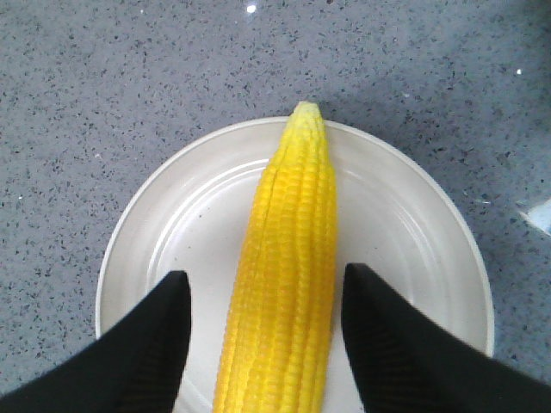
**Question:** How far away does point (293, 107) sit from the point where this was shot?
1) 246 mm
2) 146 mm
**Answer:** 1)

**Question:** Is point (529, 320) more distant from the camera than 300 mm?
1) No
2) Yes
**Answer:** 1)

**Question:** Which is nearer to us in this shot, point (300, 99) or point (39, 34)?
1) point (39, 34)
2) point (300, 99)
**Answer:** 2)

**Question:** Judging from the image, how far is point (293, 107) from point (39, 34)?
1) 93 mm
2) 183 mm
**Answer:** 2)

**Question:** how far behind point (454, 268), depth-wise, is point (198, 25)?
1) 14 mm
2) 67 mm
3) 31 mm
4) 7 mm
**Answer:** 2)

